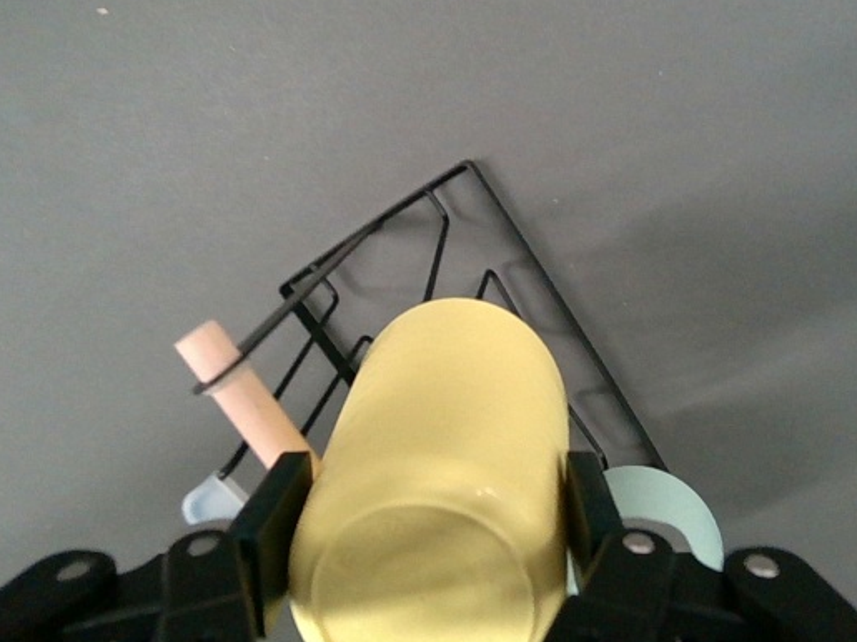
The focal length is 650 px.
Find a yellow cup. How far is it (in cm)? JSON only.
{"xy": [431, 539], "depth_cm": 12.0}
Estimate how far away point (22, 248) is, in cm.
38.4
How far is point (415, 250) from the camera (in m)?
0.355
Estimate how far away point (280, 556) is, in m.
0.129
